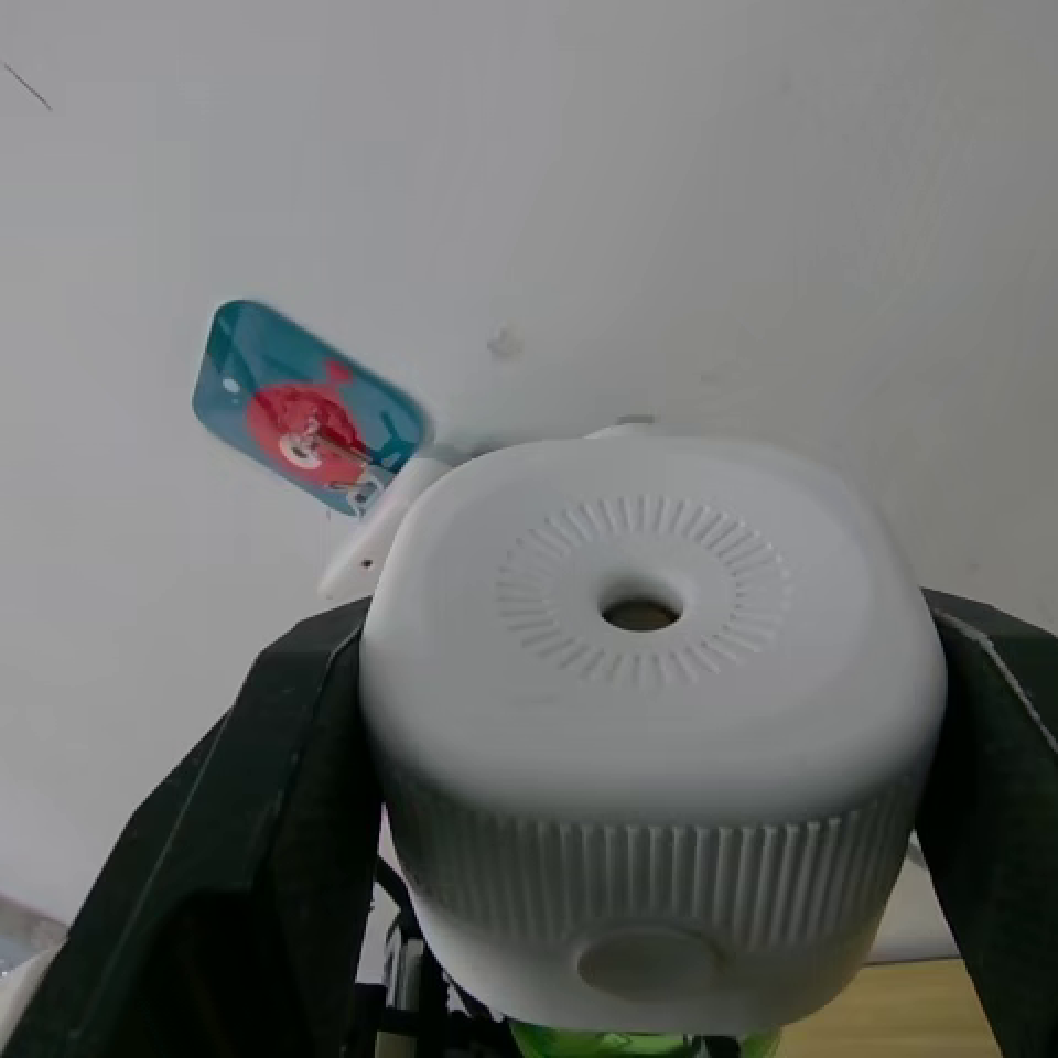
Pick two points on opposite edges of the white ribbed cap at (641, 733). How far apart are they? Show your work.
Physical size: about 4.9 cm
Endpoints: (371, 726), (933, 741)
Apparent size = sqrt((933 - 371)^2 + (741 - 726)^2) = 562 px
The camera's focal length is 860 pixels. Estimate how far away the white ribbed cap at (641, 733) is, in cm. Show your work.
Distance from the camera = focal length * physical size / apparent size = 860 * 4.9 / 562 = 7.5 cm
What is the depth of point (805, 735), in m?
0.071
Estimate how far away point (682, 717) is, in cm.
7.3
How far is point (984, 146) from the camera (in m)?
0.183
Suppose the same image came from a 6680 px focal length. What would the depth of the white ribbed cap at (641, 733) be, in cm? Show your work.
Distance from the camera = focal length * physical size / apparent size = 6680 * 4.9 / 562 = 58.2 cm
